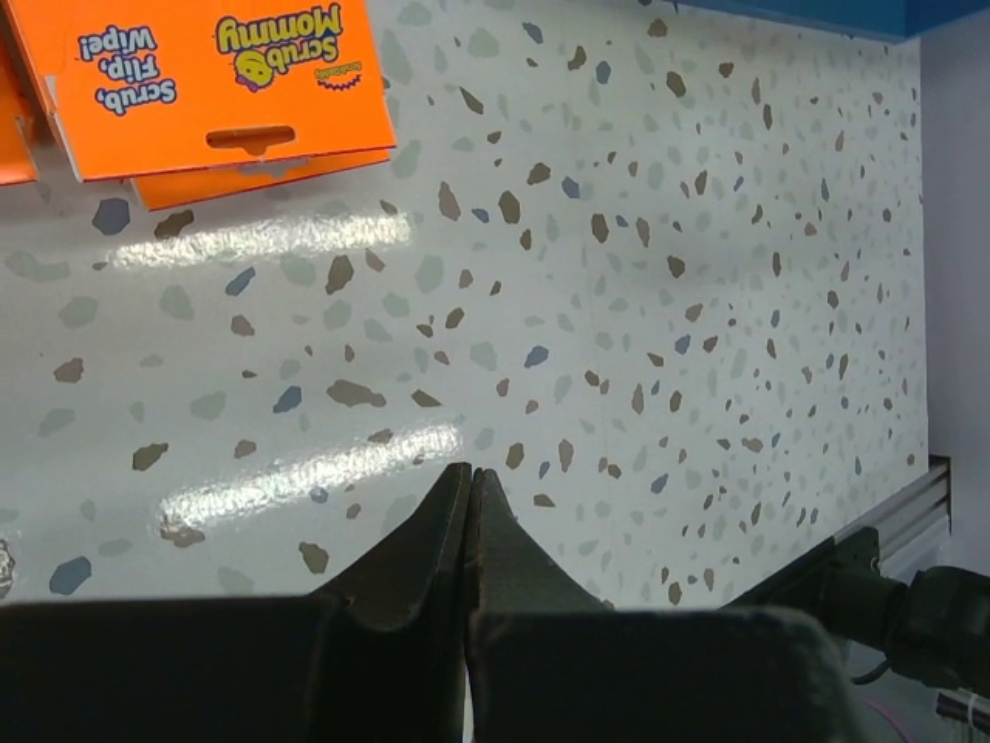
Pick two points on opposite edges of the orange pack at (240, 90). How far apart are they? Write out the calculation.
Real size ≈ 10.0 cm
Edges: (37, 90), (381, 90)
Size in the image = 381 - 37 = 344 px
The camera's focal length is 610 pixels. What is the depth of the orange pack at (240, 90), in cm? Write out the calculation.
Distance = focal length * real size / size in the image = 610 * 10.0 / 344 = 17.7 cm
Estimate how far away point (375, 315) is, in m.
0.306
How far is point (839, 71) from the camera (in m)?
0.545
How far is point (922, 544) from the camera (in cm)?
69.0
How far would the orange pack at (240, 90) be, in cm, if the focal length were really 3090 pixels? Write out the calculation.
Distance = focal length * real size / size in the image = 3090 * 10.0 / 344 = 89.8 cm
